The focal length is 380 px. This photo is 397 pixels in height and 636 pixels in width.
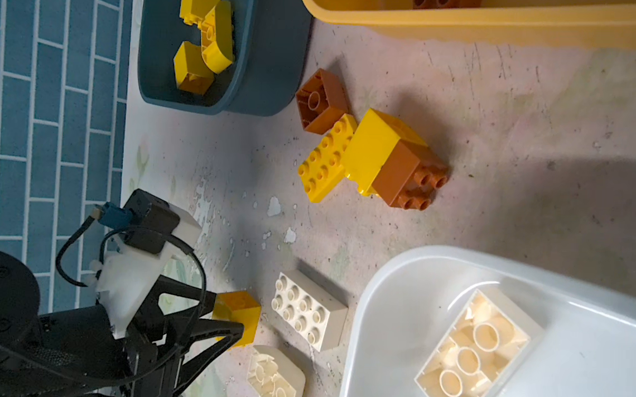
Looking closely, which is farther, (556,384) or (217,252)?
(217,252)

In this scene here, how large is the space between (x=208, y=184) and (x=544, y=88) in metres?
0.37

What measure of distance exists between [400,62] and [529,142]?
0.336 ft

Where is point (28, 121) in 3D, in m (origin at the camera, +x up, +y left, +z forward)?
(0.121, 0.492, 0.676)

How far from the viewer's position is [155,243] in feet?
0.85

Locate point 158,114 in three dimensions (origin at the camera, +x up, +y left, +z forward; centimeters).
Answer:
(11.8, 24.4, 59.9)

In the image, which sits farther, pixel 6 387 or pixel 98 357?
pixel 98 357

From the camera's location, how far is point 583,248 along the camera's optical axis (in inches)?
6.66

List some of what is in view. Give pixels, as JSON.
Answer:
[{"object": "blue plug", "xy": [114, 217]}]

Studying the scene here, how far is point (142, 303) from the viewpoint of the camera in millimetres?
271

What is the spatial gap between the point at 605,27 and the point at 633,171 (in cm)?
7.0

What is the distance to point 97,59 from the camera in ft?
2.41

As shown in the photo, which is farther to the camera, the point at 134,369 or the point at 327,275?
the point at 327,275

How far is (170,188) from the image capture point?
54.8 cm

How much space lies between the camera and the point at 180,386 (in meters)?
0.30

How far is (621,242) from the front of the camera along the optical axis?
15.8cm

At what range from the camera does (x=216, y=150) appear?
449 millimetres

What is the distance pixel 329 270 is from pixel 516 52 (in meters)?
0.19
